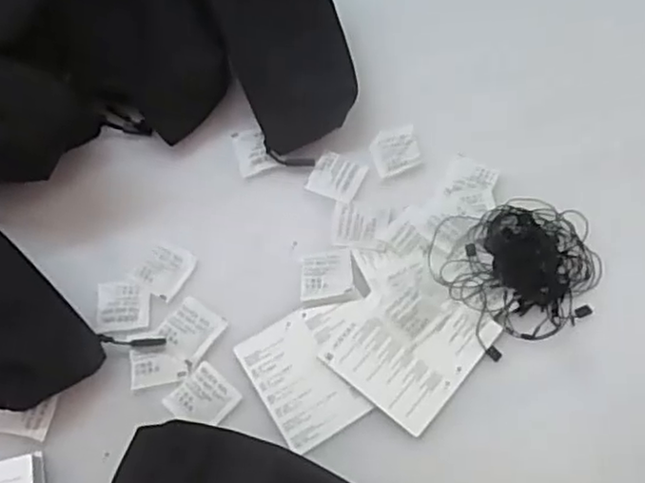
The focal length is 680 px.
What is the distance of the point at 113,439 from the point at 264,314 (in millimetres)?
134

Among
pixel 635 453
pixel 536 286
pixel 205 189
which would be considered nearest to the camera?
pixel 635 453

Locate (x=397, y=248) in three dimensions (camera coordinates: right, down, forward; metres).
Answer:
(0.056, 0.005, 0.508)

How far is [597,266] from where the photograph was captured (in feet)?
1.61

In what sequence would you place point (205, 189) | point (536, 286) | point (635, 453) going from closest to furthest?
point (635, 453), point (536, 286), point (205, 189)

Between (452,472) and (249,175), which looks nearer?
(452,472)

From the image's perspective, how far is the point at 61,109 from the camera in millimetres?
491

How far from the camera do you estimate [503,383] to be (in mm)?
465

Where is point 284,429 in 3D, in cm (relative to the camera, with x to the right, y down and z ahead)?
(-2.5, 12.7, 46.1)

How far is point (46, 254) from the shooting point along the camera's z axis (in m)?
0.51

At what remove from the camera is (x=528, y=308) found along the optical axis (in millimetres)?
482

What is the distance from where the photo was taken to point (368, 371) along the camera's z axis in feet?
1.56

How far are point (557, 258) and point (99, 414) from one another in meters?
0.34

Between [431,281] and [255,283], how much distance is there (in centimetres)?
12.9

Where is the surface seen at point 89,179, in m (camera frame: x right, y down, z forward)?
(-0.186, -0.050, 0.547)

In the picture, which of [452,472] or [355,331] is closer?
[452,472]

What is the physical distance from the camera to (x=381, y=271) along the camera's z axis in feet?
1.65

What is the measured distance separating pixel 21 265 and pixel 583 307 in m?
0.40

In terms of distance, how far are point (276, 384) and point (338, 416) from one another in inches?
1.91

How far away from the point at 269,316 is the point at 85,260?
0.15 meters

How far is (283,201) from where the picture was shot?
535 millimetres

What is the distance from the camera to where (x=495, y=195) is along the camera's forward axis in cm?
52.3
